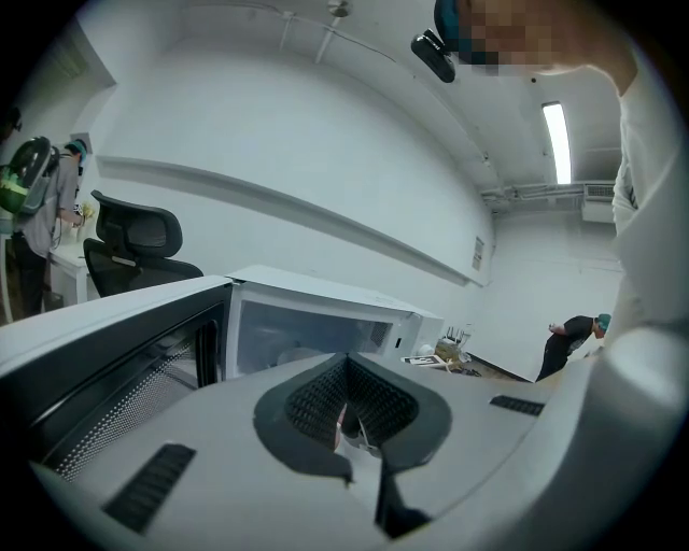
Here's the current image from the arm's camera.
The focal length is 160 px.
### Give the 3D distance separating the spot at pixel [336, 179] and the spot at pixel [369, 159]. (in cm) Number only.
41.7

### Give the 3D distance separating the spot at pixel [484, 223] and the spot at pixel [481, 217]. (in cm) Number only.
17.5

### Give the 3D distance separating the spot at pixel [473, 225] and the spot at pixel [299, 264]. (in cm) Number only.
270.2

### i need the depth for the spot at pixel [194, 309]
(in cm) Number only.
11.4

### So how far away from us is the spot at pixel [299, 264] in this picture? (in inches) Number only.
51.8

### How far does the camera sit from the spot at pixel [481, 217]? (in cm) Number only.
232.0

